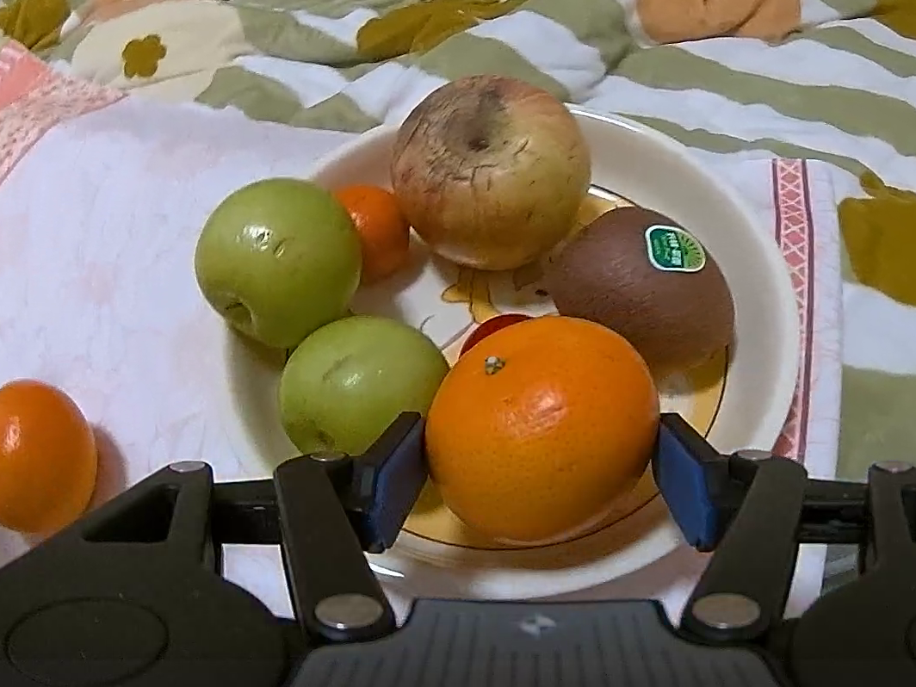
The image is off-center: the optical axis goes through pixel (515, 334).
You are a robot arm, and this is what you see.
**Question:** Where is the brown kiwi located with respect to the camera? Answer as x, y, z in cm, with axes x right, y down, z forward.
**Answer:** [4.2, 0.9, 20.3]

